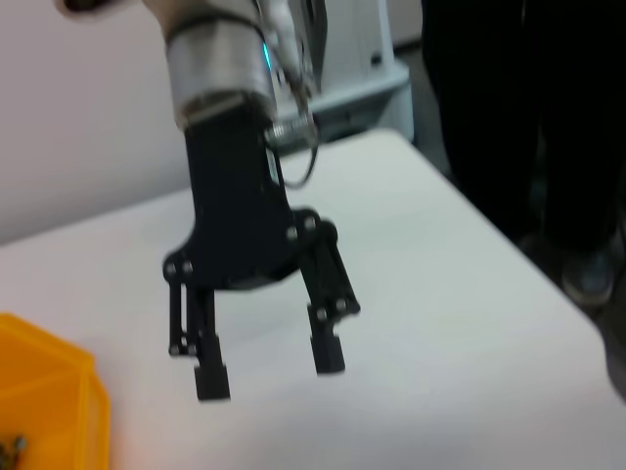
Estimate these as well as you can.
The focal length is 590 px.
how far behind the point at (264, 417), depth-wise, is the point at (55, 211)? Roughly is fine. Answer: Depth difference is 11 inches.
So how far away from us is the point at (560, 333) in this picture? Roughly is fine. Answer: It's about 19 inches away.
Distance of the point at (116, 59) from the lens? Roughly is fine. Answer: It's 26 inches away.
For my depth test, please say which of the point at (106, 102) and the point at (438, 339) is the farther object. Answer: The point at (106, 102).
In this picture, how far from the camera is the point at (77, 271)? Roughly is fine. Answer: 28 inches, roughly.
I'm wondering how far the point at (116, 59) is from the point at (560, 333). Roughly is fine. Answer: Around 21 inches, point to point.
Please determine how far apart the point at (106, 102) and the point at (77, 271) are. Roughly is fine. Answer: My estimate is 8 inches.
